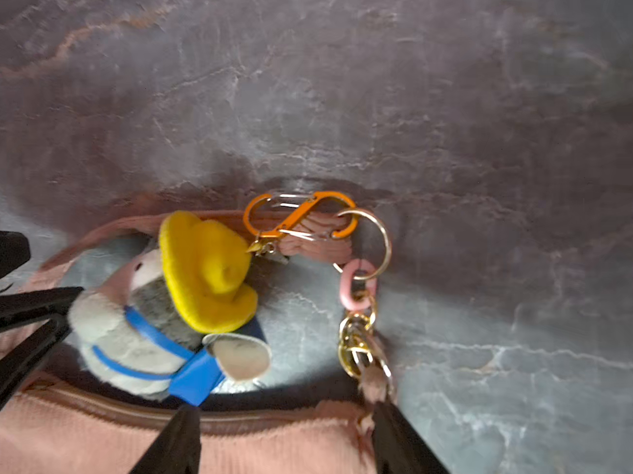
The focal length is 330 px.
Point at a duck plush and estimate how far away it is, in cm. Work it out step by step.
Pixel: (168, 331)
Opposite edges: (82, 356), (244, 282)
Size in the image = √((244 - 82)² + (356 - 282)²) = 178 px
True size ≈ 7.1 cm
Distance = focal length · true size / size in the image = 330 · 7.1 / 178 = 13.2 cm
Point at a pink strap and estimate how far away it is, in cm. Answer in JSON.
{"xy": [354, 305], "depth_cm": 15.4}
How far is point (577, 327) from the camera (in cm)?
13.6
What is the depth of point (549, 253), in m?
0.138
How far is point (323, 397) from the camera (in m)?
0.167
